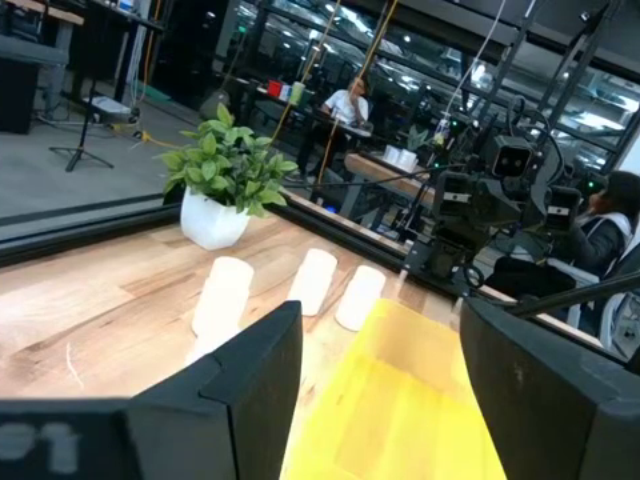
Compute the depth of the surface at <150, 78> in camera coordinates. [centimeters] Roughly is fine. 426 centimeters
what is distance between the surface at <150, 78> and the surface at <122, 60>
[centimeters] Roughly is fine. 63 centimeters
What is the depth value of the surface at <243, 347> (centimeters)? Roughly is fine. 8 centimeters
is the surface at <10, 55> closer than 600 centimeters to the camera yes
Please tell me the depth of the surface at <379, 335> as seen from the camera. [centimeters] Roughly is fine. 46 centimeters
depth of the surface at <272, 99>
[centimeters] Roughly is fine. 384 centimeters
